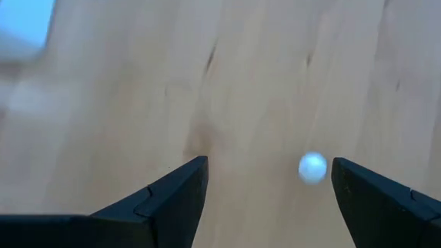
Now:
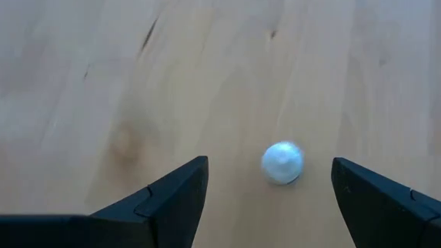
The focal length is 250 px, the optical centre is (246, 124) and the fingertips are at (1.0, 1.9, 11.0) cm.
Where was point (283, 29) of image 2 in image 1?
[316, 58]
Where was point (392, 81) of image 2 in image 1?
[405, 104]
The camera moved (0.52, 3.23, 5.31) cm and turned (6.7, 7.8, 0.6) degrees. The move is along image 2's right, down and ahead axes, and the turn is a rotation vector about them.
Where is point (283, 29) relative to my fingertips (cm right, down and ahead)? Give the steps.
Match in image 1: (316, 58)
Lens distortion: small
Without the rotation = (316, 58) rotated by (-6.7, -7.8, -0.6) degrees = (279, 89)
Parallax in y = 89 - 29 = 60 px
Pixels from centre = 89 - 124 = -35 px
Depth = (focal length * move down - pixels from centre * move ahead) / parallax = (250 * 3.23 - (-35) * 5.31) / 60 = (807.5 - (-185.85)) / 60 = 993.35 / 60 = 16.6 cm
Right of the camera = (x - centre x) * depth / focal length = (283 - 246) * 16.6 / 250 = 2.5 cm
Down from the camera = (y - centre y) * depth / focal length = (29 - 124) * 16.6 / 250 = -6.3 cm
Offset = (right, down, depth) - fingertips = (2.5, -6.3, 16.6) - (1.0, 1.9, 11.0) = (1.5, -8.2, 5.6) cm
Between the fingers? no
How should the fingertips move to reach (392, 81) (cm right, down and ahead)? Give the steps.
Match in image 1: (405, 104)
Lens distortion: small
Without the rotation = (405, 104) rotated by (-6.7, -7.8, -0.6) degrees = (360, 132)
Parallax in y = 132 - 81 = 51 px
Pixels from centre = 132 - 124 = 8 px
Depth = (focal length * move down - pixels from centre * move ahead) / parallax = (250 * 3.23 - 8 * 5.31) / 51 = (807.5 - 42.48) / 51 = 765.02 / 51 = 15.0 cm
Right of the camera = (x - centre x) * depth / focal length = (392 - 246) * 15.0 / 250 = 8.8 cm
Down from the camera = (y - centre y) * depth / focal length = (81 - 124) * 15.0 / 250 = -2.6 cm
Offset = (right, down, depth) - fingertips = (8.8, -2.6, 15.0) - (1.0, 1.9, 11.0) = (7.8, -4.5, 4.0) cm
Between the fingers? no
